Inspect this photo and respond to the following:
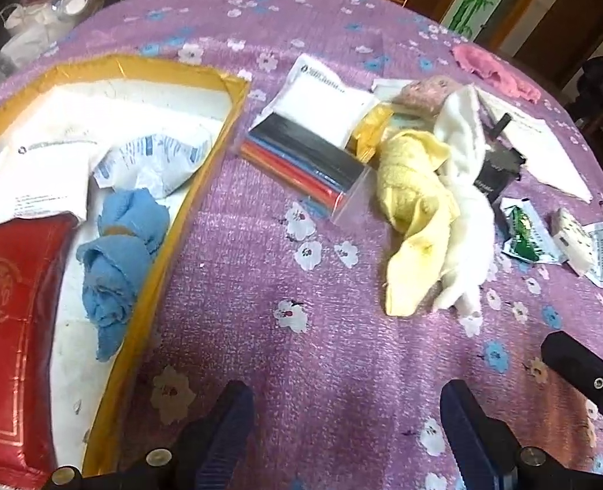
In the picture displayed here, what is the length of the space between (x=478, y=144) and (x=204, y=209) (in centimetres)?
20.2

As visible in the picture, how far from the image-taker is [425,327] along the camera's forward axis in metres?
0.202

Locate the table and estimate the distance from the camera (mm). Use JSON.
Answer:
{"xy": [341, 366], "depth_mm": 176}

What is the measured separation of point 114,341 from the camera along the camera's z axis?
14.7 centimetres

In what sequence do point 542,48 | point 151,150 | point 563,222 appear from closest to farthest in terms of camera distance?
point 151,150
point 563,222
point 542,48

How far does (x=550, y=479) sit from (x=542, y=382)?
20.0cm

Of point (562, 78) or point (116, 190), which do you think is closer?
point (116, 190)

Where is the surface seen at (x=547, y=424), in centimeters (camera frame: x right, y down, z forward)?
(17.1, 12.2, 18.2)

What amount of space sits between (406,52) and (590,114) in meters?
3.133

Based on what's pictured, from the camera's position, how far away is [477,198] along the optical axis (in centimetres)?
23.2

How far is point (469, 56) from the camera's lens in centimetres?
54.1

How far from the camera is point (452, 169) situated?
0.249 meters

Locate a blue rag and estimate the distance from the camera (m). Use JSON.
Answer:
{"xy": [124, 256], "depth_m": 0.140}

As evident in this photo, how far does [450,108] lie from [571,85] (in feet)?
15.946

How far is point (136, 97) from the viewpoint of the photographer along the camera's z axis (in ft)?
0.811

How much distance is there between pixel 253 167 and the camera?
243 millimetres

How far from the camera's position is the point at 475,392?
0.187 meters

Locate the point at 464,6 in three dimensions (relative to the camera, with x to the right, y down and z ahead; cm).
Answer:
(58.4, -97.1, 106.5)

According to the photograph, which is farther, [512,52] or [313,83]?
[512,52]

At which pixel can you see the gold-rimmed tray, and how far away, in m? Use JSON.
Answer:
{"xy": [173, 238], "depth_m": 0.142}
